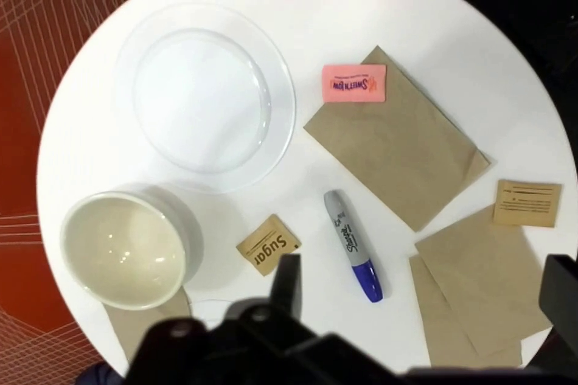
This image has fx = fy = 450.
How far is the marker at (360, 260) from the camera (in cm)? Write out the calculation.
True size ≈ 13.7 cm
Opposite edges: (330, 191), (378, 301)
Apparent size = √((378 − 330)² + (301 − 191)²) = 120 px
Depth = focal length × true size ÷ apparent size = 450 × 13.7 ÷ 120 = 51.4 cm
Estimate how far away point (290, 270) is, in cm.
14.1
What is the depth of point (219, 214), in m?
0.50
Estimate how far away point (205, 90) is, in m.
0.45
